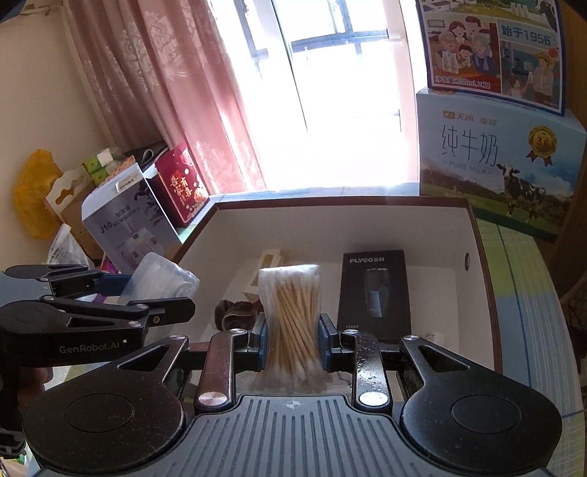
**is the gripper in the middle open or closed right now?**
closed around something

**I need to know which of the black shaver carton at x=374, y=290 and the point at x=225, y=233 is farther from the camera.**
The point at x=225, y=233.

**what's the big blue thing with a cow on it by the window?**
it's a carton of milk, with chinese writing and a cow in a field on the front.

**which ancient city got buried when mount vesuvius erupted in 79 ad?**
pompeii (herculaneum too)

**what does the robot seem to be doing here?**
it seems to be moving a clear bag of thin wooden sticks into or out of a big open box.

